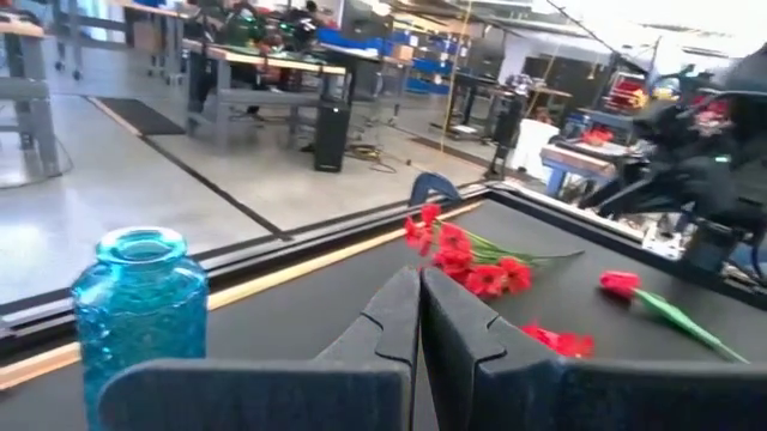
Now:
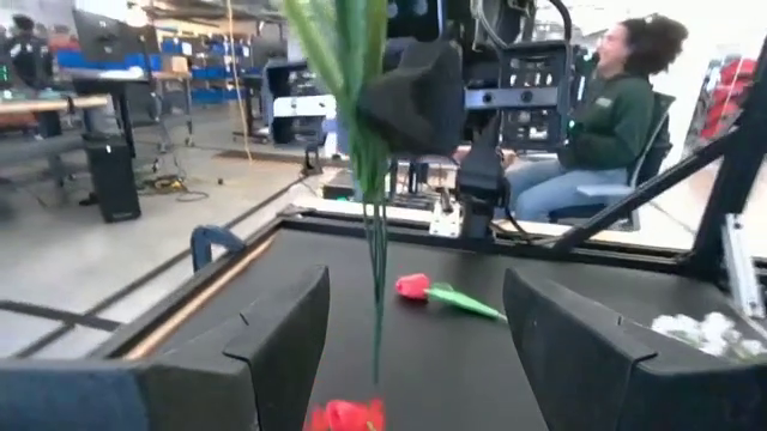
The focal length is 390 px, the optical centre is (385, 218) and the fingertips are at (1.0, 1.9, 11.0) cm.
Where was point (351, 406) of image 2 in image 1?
[558, 336]
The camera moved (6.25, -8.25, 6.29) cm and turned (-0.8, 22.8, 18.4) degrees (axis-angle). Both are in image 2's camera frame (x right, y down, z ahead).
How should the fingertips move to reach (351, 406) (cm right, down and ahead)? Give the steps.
In image 1: (558, 336)
Lens distortion: small
Corrected for the turn = (558, 336) rotated by (0.8, -22.8, -18.4) degrees = (419, 288)
Parallax in y = 288 - 406 = -118 px
Pixels from centre = 288 - 218 = 70 px
Depth = (focal length * move down - pixels from centre * move ahead) / parallax = (390 * (-8.25) - 70 * 6.29) / (-118) = (-3217.5 - 440.3) / (-118) = -3657.8 / (-118) = 31.0 cm
Right of the camera = (x - centre x) * depth / focal length = (351 - 385) * 31.0 / 390 = -2.7 cm
Down from the camera = (y - centre y) * depth / focal length = (406 - 218) * 31.0 / 390 = 14.9 cm
Offset = (right, down, depth) - fingertips = (-2.7, 14.9, 31.0) - (1.0, 1.9, 11.0) = (-3.7, 13.0, 20.0) cm
Between the fingers? no
